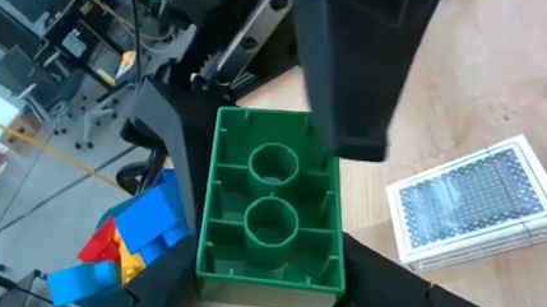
> Let's figure out how wide the bright blue plastic block at (x=79, y=280) is. Give it in inches.
1.2 inches
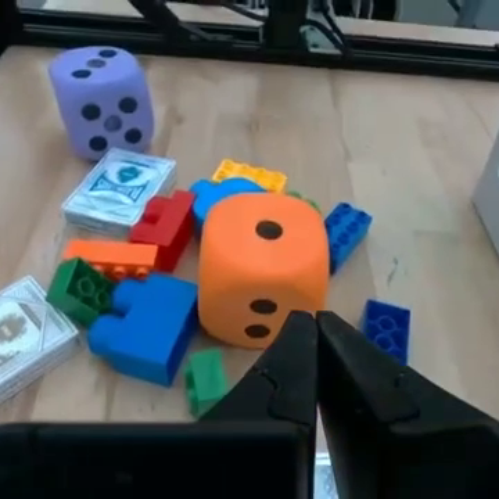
> Let's figure out how wide the green block at (x=79, y=291) is. Give it in inches.
1.6 inches
